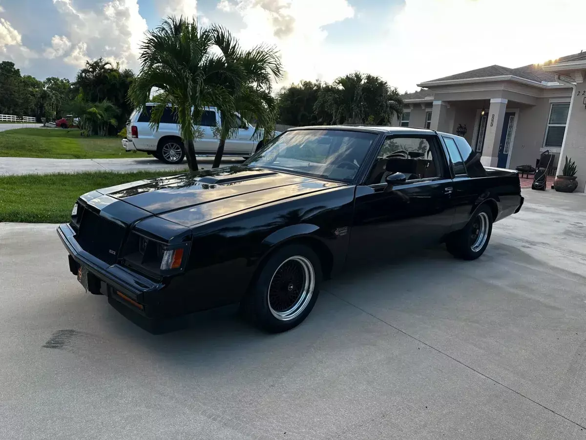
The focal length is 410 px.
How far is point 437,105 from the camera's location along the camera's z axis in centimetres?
1803

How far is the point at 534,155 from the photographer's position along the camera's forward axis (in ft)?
56.5

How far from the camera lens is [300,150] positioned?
14.1ft

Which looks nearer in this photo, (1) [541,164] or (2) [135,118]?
(2) [135,118]

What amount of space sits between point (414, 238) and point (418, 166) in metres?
0.77

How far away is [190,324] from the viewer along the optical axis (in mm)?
3260

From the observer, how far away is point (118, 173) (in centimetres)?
1012

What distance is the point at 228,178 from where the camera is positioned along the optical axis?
379cm

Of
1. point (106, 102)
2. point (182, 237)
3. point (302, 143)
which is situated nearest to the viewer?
point (182, 237)

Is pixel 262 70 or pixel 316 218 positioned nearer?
pixel 316 218

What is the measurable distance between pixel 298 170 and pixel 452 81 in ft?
50.4

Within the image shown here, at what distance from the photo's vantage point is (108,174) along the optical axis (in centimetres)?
973

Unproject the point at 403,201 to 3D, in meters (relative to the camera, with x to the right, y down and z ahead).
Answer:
(1.08, -0.18, 4.02)

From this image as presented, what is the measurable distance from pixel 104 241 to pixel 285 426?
1.82m

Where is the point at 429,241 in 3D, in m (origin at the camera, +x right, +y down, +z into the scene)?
(1.51, 0.24, 4.56)

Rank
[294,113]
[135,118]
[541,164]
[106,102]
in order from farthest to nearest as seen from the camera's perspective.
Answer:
[294,113] → [106,102] → [541,164] → [135,118]

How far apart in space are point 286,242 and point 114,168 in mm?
10030

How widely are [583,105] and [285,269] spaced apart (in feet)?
43.9

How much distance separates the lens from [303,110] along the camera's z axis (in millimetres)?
38031

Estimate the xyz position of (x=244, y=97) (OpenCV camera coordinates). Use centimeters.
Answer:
(-95, -241, 810)

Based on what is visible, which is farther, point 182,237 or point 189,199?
point 189,199

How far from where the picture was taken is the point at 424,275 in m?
4.80

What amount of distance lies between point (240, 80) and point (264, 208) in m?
5.49
